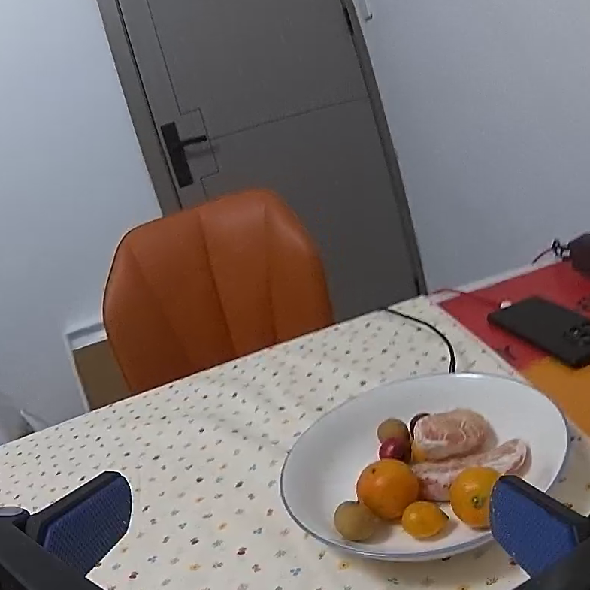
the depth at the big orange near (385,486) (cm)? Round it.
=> 36
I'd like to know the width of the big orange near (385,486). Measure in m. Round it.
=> 0.04
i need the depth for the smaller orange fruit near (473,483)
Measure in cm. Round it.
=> 34
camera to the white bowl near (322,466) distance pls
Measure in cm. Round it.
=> 43
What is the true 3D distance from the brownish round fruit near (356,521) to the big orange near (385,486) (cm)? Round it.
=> 3
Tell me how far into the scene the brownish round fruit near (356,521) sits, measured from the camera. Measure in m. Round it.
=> 0.36
